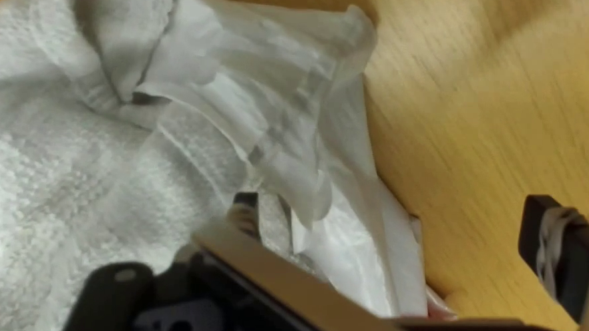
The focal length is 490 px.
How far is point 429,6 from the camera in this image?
0.167m

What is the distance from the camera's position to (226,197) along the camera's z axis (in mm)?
165

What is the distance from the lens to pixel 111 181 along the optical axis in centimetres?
17.3

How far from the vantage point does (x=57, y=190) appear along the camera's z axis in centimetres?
17.4

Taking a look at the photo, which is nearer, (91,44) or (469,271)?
(91,44)

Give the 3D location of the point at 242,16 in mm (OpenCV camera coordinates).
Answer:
(-17, -49, 160)

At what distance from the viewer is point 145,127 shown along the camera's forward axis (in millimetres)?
179

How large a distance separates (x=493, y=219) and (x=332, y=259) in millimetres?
83

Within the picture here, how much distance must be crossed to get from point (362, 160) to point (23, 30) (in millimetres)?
129

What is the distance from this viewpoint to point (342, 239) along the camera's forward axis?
7.66 inches

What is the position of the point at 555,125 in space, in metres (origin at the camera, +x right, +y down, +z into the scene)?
(0.101, -0.016, 0.189)

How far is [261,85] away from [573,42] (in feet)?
0.354

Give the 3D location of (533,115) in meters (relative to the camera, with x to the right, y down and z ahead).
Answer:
(0.092, -0.019, 0.188)

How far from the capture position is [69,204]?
0.572ft

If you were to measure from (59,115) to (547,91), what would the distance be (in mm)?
177

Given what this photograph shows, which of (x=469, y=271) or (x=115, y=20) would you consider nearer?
(x=115, y=20)

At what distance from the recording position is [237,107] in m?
0.160

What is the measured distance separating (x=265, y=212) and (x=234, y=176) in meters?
0.019

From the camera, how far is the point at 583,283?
5.11 inches
